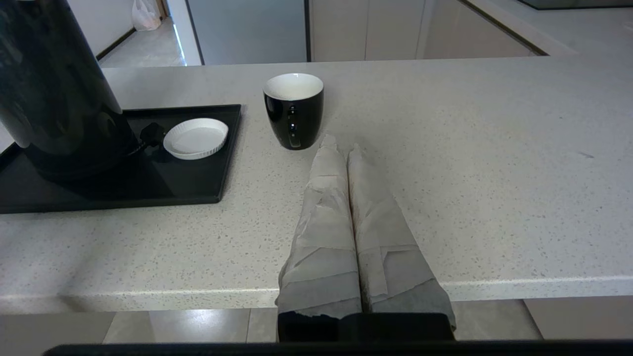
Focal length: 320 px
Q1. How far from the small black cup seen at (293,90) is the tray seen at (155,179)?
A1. roughly 24.4cm

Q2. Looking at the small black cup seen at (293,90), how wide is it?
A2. Just about 7.9cm.

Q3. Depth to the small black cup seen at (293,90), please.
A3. About 50.3cm.

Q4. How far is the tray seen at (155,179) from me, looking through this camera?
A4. About 45.1cm from the camera.

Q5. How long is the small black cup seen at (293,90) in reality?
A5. Looks like 12.2cm.

